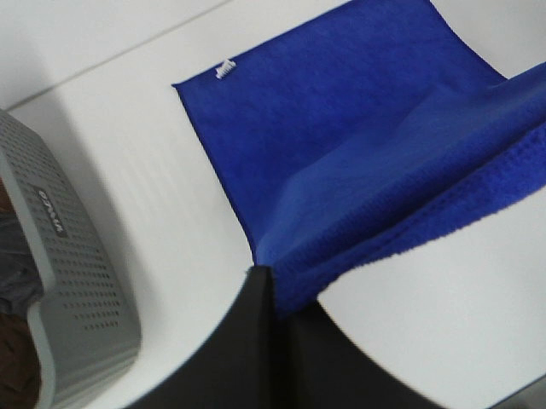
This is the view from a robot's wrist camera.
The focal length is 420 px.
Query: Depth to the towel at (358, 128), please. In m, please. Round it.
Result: around 0.50 metres
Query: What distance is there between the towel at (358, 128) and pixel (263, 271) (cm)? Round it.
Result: around 42 centimetres
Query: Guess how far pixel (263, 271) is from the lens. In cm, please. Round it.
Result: around 11 centimetres
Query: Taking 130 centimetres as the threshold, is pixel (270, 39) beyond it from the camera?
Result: no
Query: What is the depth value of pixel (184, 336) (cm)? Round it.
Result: around 46 centimetres
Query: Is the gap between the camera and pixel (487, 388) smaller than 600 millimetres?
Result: yes
